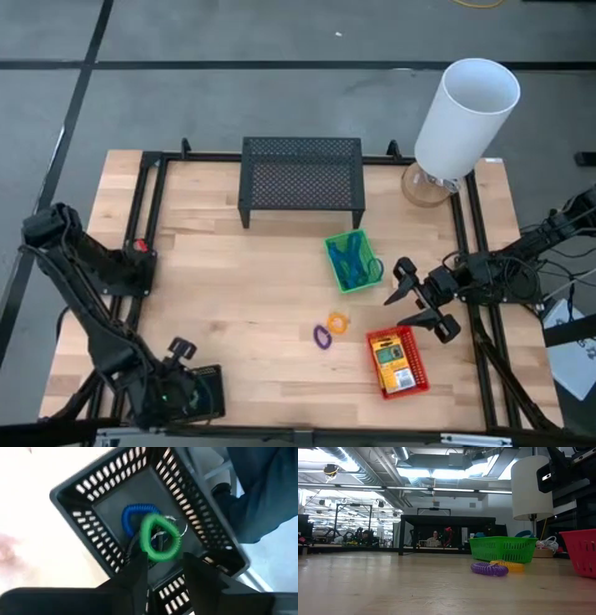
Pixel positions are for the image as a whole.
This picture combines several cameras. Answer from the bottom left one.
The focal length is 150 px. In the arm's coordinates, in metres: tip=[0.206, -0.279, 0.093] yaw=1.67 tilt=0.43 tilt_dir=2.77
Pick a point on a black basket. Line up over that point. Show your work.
Black basket: at (160, 493)
Spot straight below the gripper: (142, 548)
Offset right in the image ≈ 0.026 m
Offset up in the image ≈ 0.078 m
Image right, in the arm's axes = (cos(yaw), sin(yaw)) = (cos(1.67), sin(1.67)) = (-0.099, 0.995)
Image up, in the arm's axes = (-sin(yaw), cos(yaw)) = (-0.995, -0.099)
Move = offset right · image right + offset up · image up = 0.026 · (-0.099, 0.995) + 0.078 · (-0.995, -0.099) = (-0.080, 0.018) m
Goal = tip + move = (0.206, -0.279) + (-0.080, 0.018) = (0.126, -0.261) m
Distance to move = √((-0.080)² + 0.018²) = 0.082 m
Lined up already (within 0.02 m)? 0.082 ≥ 0.02, so no
